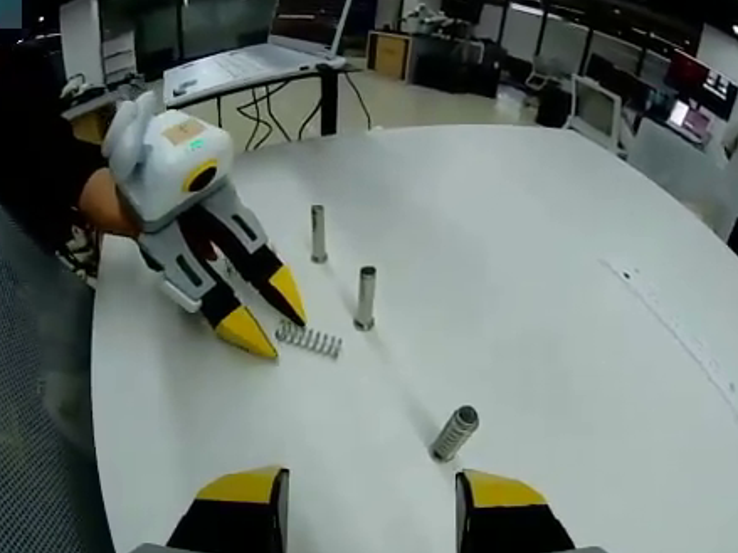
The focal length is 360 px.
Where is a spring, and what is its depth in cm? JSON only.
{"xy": [301, 337], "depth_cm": 27.9}
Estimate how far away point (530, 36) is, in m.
3.75
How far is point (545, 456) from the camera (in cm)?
22.1
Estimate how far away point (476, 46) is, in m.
3.88
